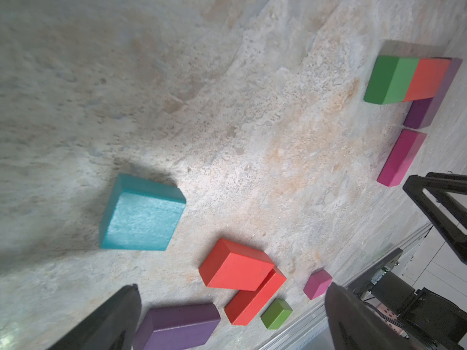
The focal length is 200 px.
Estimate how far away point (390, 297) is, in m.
0.41
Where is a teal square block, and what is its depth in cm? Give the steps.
Pixel: (143, 214)
Edges: (134, 249), (152, 181)
Apparent size = √((152 − 134)² + (249 − 181)²) = 70 px
Physical size ≈ 3.1 cm
Distance from the camera = focal length × physical size ÷ apparent size = 200 × 3.1 ÷ 70 = 8.9 cm
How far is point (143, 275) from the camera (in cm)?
12.3
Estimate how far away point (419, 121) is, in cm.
20.2
